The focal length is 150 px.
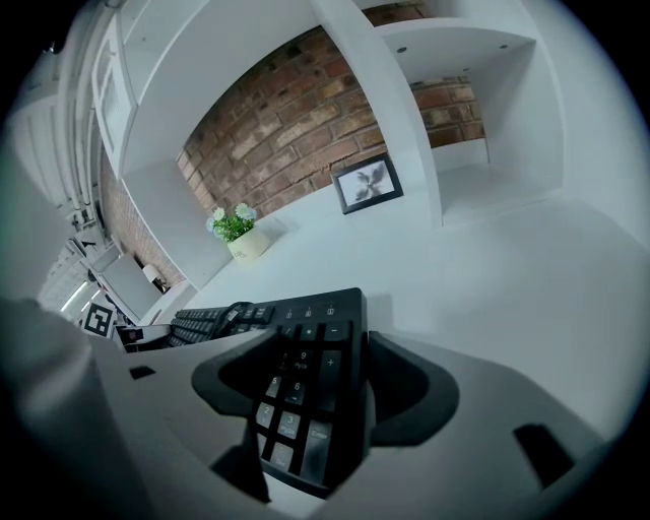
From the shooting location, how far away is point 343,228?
32.4cm

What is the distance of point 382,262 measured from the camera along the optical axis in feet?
0.599

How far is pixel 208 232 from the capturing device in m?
0.546

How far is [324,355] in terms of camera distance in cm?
9.3

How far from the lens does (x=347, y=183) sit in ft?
1.203

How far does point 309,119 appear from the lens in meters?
0.358

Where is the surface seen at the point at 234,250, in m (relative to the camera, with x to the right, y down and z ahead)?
(-0.271, -0.020, 0.421)

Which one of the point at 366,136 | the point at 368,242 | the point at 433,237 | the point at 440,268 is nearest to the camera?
the point at 440,268

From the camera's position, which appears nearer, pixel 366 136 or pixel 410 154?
pixel 410 154

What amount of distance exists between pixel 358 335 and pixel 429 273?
0.098 metres

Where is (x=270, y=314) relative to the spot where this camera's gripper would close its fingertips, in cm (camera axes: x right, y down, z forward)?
(-4.1, -0.1, 2.2)

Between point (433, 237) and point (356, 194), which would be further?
point (356, 194)

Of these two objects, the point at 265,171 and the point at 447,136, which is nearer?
the point at 447,136

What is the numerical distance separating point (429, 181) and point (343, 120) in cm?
35.9

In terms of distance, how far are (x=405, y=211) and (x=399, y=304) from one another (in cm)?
20.2

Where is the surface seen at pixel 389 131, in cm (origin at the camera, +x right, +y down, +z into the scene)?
(14.0, -26.9, 25.8)

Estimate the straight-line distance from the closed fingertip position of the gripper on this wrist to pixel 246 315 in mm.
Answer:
75

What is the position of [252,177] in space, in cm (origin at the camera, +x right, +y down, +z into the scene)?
(-26.5, -29.5, 49.7)

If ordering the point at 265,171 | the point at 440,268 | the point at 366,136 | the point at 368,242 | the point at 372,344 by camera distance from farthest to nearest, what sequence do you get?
the point at 265,171, the point at 366,136, the point at 368,242, the point at 440,268, the point at 372,344

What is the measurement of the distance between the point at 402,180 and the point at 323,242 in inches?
9.55

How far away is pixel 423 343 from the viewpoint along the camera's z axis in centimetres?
9.1

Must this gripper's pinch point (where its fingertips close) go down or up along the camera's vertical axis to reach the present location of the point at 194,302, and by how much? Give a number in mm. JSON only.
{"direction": "down", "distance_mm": 93}

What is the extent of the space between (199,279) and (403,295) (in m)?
0.637

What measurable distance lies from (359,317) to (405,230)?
168mm

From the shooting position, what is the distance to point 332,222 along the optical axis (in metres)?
0.381

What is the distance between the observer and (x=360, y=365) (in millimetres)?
86

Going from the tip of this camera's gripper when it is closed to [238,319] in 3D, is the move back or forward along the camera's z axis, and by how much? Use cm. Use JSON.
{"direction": "forward", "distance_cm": 3.1}
